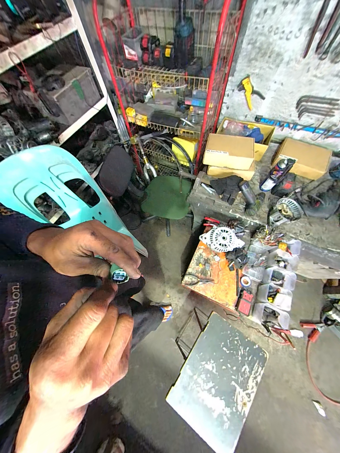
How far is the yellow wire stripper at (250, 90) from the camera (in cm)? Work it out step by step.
Edge pixels: (246, 75), (263, 100)
True span across the view ~ 18.1 cm
Apparent span = sqrt((263 - 246)**2 + (100 - 75)**2) = 30 px
Focal length ~ 150 px
Distance from the camera = focal length * true span / apparent span = 150 * 18.1 / 30 = 90.5 cm
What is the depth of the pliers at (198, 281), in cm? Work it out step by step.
Edge pixels: (184, 276), (213, 283)
True span across the view ~ 15.8 cm
Apparent span = sqrt((213 - 184)**2 + (283 - 276)**2) = 30 px
Distance from the camera = focal length * true span / apparent span = 150 * 15.8 / 30 = 79.0 cm
